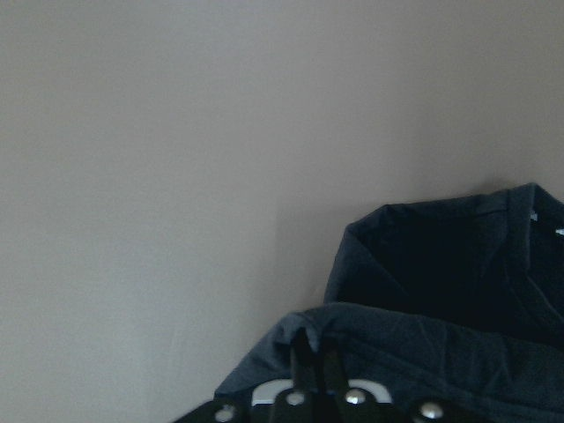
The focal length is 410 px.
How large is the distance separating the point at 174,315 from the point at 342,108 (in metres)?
0.187

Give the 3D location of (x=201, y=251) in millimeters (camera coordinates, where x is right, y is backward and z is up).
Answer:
(-54, -273, -25)

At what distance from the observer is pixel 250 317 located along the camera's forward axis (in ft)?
0.859

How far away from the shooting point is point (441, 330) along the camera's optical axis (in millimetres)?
201

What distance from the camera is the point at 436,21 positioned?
320 millimetres

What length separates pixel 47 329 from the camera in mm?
256

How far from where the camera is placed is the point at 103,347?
0.255 metres

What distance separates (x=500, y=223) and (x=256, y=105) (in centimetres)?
18.9

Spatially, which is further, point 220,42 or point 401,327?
point 220,42

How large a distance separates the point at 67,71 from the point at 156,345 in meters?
0.211

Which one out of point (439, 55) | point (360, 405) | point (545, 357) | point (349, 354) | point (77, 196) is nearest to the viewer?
point (360, 405)

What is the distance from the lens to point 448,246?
274 millimetres

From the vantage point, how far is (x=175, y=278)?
0.267m

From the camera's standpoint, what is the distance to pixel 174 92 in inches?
11.87

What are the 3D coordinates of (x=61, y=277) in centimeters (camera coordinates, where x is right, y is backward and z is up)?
(-14.3, -26.5, -4.1)

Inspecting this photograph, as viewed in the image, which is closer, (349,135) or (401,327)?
(401,327)

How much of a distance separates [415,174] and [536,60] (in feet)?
0.470

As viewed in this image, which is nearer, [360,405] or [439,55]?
[360,405]

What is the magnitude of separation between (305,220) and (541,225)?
160mm

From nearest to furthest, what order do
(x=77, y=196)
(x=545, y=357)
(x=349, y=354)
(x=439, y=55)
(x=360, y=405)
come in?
(x=360, y=405), (x=349, y=354), (x=545, y=357), (x=77, y=196), (x=439, y=55)

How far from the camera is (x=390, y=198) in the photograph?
0.284 m

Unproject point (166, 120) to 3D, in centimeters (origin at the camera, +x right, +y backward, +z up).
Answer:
(-8.4, -29.6, 6.8)

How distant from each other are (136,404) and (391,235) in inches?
7.51
